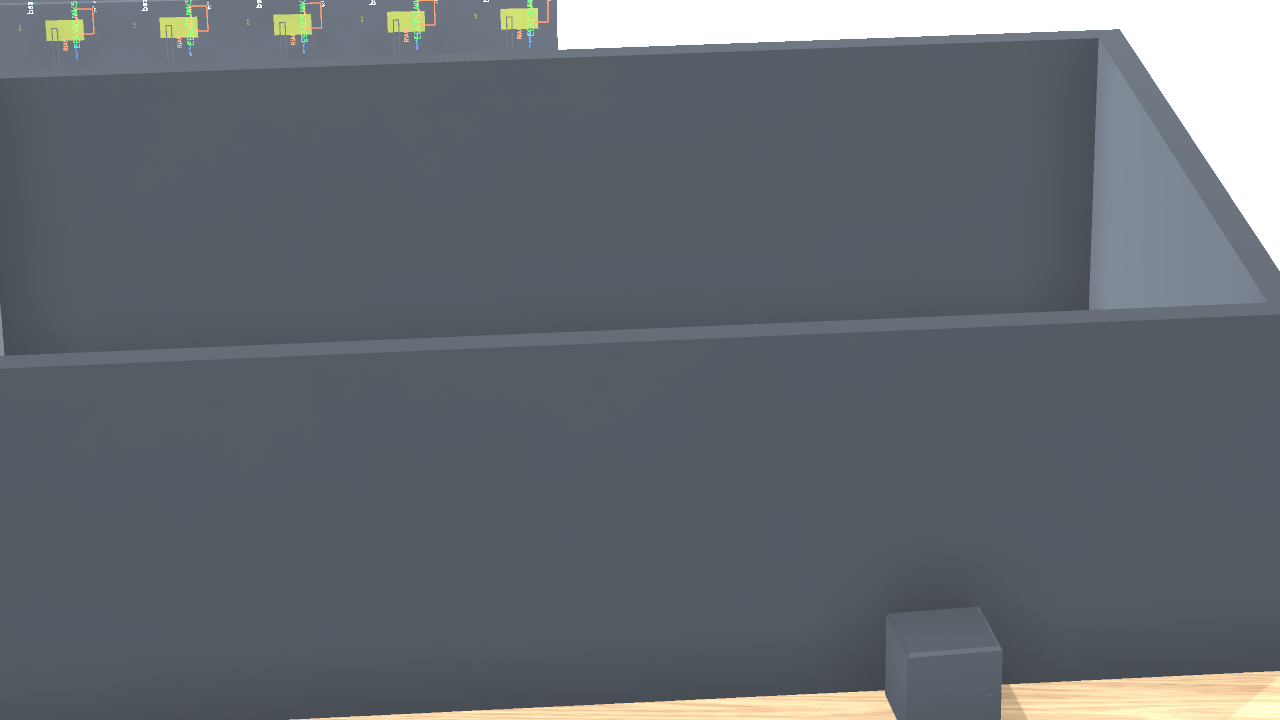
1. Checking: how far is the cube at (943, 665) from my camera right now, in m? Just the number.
1.62
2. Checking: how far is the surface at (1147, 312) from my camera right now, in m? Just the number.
1.63
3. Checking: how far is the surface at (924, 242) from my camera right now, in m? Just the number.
2.01
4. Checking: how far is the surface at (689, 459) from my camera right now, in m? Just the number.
1.63
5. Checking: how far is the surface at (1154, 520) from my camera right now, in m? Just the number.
1.66
